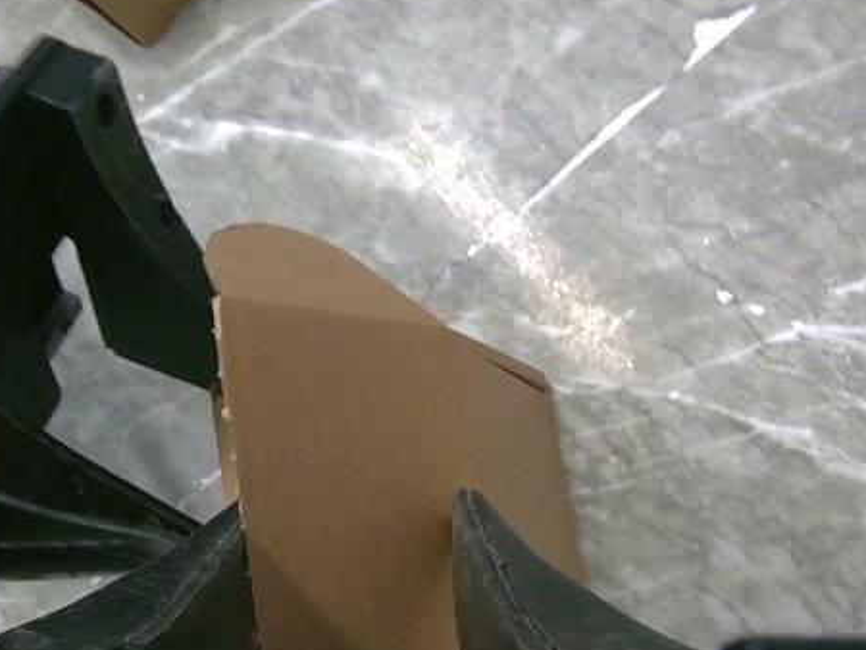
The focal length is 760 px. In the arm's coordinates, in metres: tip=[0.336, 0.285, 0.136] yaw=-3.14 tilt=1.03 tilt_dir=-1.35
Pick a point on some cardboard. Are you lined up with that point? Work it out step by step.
Cardboard: pixel (364, 412)
Where the gripper would land if lowered straight down: (362, 507)
Error right in the picture ≈ 0.002 m
Error up in the picture ≈ 0.018 m
Picture right, in the arm's axes = (cos(yaw), sin(yaw)) = (cos(-3.14), sin(-3.14)) = (-1.000, -0.002)
Picture up, in the arm's axes = (-sin(yaw), cos(yaw)) = (0.002, -1.000)
Move = error right × picture right + error up × picture up = 0.002 × (-1.000, -0.002) + 0.018 × (0.002, -1.000) = (-0.002, -0.018) m
Goal = tip + move = (0.336, 0.285) + (-0.002, -0.018) = (0.334, 0.267) m
Length of the move = √((-0.002)² + (-0.018)²) = 0.018 m
Lined up (within 0.02 m)? 0.018 < 0.02, so yes
